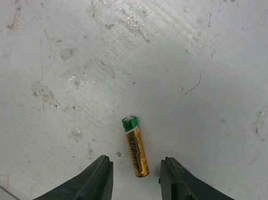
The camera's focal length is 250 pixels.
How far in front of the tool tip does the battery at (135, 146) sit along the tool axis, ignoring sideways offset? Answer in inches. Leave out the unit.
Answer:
0.6
